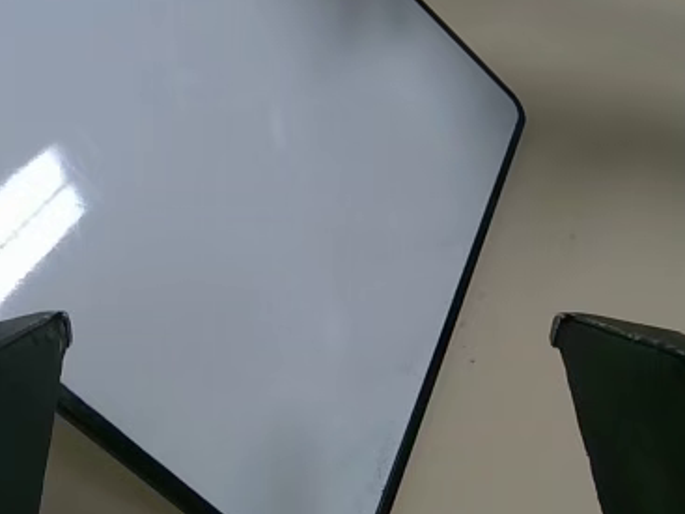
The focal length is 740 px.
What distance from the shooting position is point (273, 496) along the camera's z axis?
0.661 ft

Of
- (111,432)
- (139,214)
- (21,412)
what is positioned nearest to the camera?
(21,412)

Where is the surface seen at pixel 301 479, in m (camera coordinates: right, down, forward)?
(-0.012, 0.064, 0.210)

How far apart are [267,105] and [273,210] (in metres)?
0.045

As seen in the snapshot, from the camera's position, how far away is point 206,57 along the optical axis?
0.259 metres

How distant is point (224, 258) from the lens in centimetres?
22.6

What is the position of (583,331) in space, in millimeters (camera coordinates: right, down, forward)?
(32, 10, 103)

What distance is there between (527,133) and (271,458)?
24.0 cm

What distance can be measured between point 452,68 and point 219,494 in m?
0.247

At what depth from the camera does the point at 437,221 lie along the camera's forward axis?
30.2 cm

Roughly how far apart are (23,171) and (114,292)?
4.2cm

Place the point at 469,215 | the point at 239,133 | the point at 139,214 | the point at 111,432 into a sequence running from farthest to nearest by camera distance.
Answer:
the point at 469,215 > the point at 239,133 > the point at 139,214 > the point at 111,432

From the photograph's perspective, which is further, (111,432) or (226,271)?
(226,271)

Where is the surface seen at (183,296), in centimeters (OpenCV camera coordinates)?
(-4.6, 1.2, 21.1)

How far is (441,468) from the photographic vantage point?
239mm

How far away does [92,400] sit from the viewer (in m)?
0.179

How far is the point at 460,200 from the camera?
0.318 metres

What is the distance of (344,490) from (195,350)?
0.061 m

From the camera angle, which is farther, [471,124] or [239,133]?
[471,124]

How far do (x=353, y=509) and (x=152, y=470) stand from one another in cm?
6.5

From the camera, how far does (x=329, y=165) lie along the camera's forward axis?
0.907ft

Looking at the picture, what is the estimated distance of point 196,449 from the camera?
19.2 centimetres
